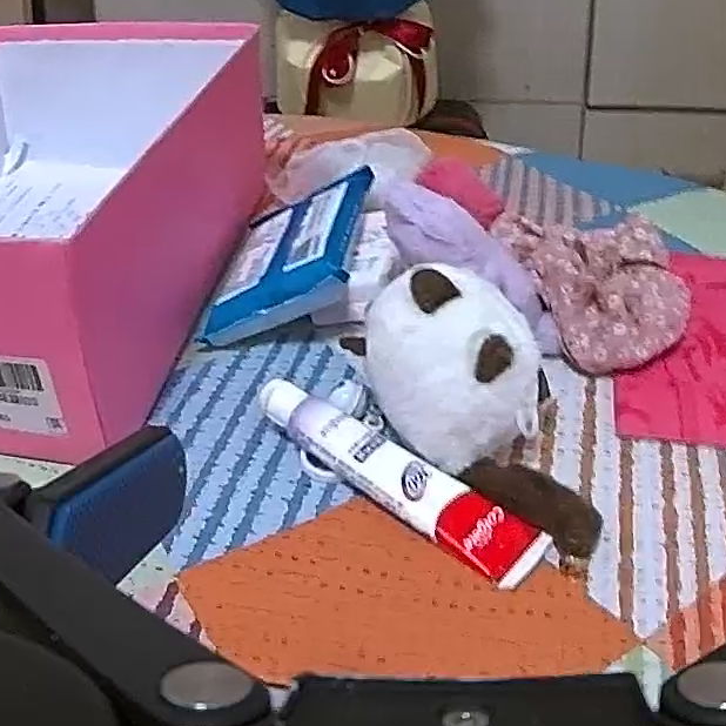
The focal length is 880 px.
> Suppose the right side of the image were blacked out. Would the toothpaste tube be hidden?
yes
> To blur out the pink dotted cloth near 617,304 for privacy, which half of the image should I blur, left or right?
right
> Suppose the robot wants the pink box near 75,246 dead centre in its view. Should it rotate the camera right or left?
left
